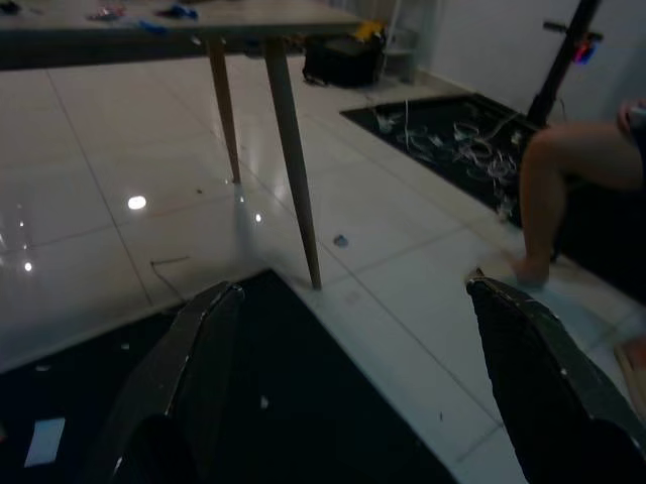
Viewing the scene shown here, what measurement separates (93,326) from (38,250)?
0.325 meters

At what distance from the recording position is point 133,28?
542 mm

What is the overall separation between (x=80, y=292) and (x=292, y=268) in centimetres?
51.9

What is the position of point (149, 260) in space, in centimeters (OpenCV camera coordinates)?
(-46.5, 5.6, 109.5)

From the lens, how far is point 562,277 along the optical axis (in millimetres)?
1241

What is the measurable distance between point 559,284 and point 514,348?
130.6 centimetres

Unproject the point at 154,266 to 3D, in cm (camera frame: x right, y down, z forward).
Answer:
(-44.5, 7.1, 107.7)

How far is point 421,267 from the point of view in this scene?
1.197 meters

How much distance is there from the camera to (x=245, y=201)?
1.347 metres

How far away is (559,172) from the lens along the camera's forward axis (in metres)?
0.990

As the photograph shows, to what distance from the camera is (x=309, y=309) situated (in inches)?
40.48

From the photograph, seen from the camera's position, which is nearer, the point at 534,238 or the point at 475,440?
the point at 475,440

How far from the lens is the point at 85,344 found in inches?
34.72

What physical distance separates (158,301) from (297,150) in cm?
49.1

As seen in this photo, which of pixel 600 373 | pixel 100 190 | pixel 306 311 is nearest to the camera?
pixel 600 373

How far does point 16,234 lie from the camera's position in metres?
1.114

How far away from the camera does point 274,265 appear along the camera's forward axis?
44.48 inches

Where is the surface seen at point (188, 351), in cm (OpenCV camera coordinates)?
(-2.5, 2.1, 7.7)

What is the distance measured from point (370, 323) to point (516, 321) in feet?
3.123

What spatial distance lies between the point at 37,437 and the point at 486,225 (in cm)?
131.3

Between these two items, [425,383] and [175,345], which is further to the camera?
[425,383]

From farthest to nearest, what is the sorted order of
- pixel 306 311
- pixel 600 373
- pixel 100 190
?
pixel 100 190
pixel 306 311
pixel 600 373

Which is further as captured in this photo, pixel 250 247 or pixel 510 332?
pixel 250 247
